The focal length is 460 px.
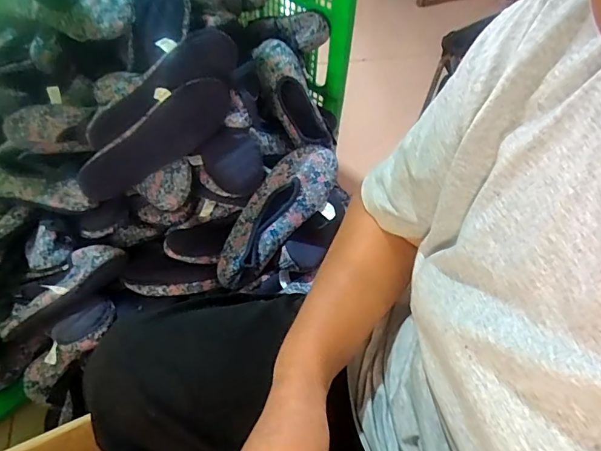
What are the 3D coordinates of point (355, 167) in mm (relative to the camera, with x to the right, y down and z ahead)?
(236, -249, 1942)

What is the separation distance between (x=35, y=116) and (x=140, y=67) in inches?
9.00

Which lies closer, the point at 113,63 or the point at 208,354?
the point at 208,354

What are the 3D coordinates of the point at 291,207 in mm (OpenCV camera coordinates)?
(-13, -27, 697)

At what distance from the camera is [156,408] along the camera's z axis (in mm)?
409

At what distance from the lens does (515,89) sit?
269 mm

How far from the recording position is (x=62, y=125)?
2.469 feet

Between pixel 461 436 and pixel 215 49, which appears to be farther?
pixel 215 49

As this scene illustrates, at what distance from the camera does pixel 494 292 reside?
0.29m

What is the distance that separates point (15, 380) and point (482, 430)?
0.81m

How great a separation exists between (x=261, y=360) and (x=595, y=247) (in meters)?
0.31

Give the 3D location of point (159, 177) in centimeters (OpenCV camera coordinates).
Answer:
(-22.6, -7.6, 73.1)

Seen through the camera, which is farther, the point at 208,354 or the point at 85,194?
the point at 85,194

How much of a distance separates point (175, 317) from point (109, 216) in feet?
1.21

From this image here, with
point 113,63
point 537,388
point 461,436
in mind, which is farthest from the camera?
point 113,63

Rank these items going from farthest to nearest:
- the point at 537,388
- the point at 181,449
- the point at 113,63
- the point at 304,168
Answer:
the point at 113,63 > the point at 304,168 > the point at 181,449 > the point at 537,388

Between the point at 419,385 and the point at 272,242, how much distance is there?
0.36 meters

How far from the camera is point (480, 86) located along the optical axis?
0.29 meters

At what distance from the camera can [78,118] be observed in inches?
29.56

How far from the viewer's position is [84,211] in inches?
28.93

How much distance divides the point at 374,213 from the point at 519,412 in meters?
0.20

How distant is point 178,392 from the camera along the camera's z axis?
41.7cm

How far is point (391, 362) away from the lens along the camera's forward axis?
1.383 feet
